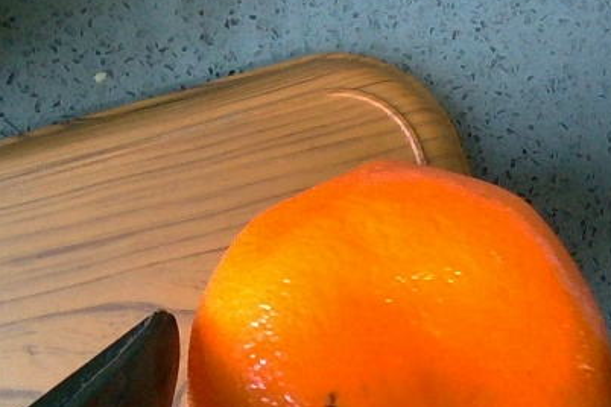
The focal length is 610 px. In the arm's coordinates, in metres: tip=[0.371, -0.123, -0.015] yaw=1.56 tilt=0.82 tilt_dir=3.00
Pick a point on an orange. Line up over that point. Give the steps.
Orange: pixel (405, 388)
Going straight down, the gripper lands at: (415, 333)
Offset right in the image ≈ -0.006 m
Offset up in the image ≈ -0.009 m
Image right, in the arm's axes = (cos(yaw), sin(yaw)) = (cos(1.56), sin(1.56)) = (0.011, 1.000)
Image up, in the arm's axes = (-sin(yaw), cos(yaw)) = (-1.000, 0.011)
Move = offset right × image right + offset up × image up = -0.006 × (0.011, 1.000) + (-0.009) × (-1.000, 0.011) = (0.009, -0.006) m
New position = tip + move = (0.371, -0.123) + (0.009, -0.006) = (0.380, -0.129) m
Length of the move = √(0.009² + (-0.006)²) = 0.011 m
Lined up to begin with (within 0.02 m)? 0.011 < 0.02, so yes
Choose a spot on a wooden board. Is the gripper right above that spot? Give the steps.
Wooden board: pixel (31, 246)
Going straight down, the gripper lands at: (415, 333)
Offset right in the image ≈ -0.082 m
Offset up in the image ≈ 0.022 m
Image right, in the arm's axes = (cos(yaw), sin(yaw)) = (cos(1.56), sin(1.56)) = (0.011, 1.000)
Image up, in the arm's axes = (-sin(yaw), cos(yaw)) = (-1.000, 0.011)
Move = offset right × image right + offset up × image up = -0.082 × (0.011, 1.000) + 0.022 × (-1.000, 0.011) = (-0.023, -0.082) m
New position = tip + move = (0.371, -0.123) + (-0.023, -0.082) = (0.348, -0.205) m
Length of the move = √((-0.023)² + (-0.082)²) = 0.085 m
Lined up (within 0.02 m)? 0.085 ≥ 0.02, so no
